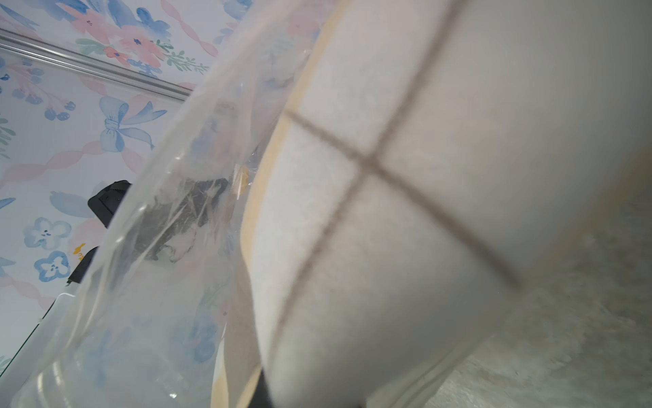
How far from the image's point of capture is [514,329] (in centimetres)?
18.5

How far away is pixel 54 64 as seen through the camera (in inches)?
22.06

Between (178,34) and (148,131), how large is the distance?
0.917 ft

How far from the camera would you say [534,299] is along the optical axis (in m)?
0.177

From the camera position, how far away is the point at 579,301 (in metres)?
0.158

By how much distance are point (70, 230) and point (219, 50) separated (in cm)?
53.7

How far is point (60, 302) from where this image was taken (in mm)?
334

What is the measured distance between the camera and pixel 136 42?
1.749 feet

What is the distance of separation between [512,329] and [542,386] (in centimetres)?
3.6

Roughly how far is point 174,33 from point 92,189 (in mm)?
411

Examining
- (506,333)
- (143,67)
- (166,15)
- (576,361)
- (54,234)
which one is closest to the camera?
(576,361)

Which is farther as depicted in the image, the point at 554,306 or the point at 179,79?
the point at 179,79

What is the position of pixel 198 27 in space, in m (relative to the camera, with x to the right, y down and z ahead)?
(-0.242, -0.353, 0.490)

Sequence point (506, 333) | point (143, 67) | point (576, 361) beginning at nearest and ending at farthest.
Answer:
point (576, 361), point (506, 333), point (143, 67)

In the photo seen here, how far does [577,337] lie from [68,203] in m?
0.871

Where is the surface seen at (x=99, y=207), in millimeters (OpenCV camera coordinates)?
(-354, 4, 381)

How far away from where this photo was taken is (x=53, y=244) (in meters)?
0.528

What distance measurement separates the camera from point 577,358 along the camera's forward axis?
0.157m

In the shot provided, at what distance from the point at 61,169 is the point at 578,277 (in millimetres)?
895

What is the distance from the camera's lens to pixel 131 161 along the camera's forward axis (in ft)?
2.069

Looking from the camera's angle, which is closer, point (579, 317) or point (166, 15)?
point (579, 317)

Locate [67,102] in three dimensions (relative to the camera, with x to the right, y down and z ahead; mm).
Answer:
(-615, -239, 572)

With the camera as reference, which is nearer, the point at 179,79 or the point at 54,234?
the point at 54,234
